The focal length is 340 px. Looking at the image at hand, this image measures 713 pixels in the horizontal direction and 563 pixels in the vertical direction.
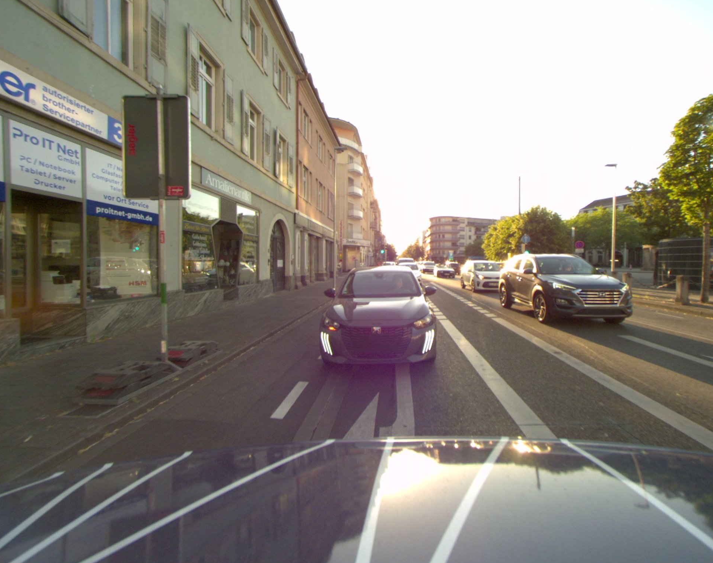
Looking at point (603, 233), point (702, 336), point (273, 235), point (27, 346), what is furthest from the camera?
point (603, 233)

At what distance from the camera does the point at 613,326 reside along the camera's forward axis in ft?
23.5

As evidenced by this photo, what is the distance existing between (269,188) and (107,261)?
753 centimetres

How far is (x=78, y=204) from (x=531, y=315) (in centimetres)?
911

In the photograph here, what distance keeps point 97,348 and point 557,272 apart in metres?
9.95

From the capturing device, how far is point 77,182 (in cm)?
583

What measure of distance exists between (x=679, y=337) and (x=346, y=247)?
1597 inches

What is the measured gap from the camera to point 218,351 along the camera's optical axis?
6144 millimetres

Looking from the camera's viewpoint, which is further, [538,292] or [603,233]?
[603,233]

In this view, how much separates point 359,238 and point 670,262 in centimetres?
3423

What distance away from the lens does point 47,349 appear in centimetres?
584

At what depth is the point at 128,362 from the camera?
5556 millimetres

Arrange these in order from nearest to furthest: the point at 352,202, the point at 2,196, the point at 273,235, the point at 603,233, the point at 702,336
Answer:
1. the point at 2,196
2. the point at 702,336
3. the point at 273,235
4. the point at 352,202
5. the point at 603,233

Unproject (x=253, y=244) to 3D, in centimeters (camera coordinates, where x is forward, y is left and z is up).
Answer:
(1254, 361, 135)

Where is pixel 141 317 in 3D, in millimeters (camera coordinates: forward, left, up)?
(7245, 4208, -703)

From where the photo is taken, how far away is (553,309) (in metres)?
7.00

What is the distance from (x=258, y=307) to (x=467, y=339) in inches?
284

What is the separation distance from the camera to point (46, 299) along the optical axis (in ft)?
20.5

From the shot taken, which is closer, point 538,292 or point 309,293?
point 538,292

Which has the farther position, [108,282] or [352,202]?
[352,202]

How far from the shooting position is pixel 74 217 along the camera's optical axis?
584 cm

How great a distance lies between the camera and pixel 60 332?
5970mm

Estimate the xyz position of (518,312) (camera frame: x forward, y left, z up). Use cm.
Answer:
(1011, -512, -95)
